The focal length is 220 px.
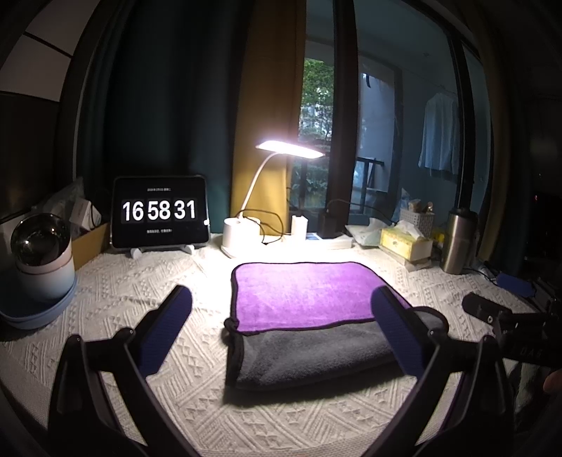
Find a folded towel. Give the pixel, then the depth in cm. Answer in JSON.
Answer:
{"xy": [309, 316], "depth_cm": 29.0}

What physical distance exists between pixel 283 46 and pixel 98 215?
0.606 meters

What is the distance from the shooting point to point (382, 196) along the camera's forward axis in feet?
7.575

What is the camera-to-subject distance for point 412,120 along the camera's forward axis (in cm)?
183.3

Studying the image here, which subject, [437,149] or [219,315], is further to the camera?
[437,149]

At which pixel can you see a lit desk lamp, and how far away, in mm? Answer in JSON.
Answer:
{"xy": [242, 231], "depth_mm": 495}

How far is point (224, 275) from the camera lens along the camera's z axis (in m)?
0.389

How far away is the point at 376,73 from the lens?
5.892 ft

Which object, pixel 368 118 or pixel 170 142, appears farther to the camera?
pixel 368 118

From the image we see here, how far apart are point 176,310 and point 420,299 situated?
16.14 inches

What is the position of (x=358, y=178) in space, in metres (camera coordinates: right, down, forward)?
(0.971, -0.601, 2.469)

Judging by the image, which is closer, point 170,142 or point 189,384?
point 189,384

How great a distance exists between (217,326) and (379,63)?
2809 millimetres

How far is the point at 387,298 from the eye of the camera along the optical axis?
0.299ft

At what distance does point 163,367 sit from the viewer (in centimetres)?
17.1

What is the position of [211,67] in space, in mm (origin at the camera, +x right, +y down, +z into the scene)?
(-170, -407, 417)

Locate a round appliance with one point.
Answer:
[40,260]

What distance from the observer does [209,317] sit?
0.889ft

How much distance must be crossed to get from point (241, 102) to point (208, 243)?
36.4 centimetres

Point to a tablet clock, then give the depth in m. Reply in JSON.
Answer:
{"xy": [160, 210], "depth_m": 0.456}

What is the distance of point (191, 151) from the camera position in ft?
1.634
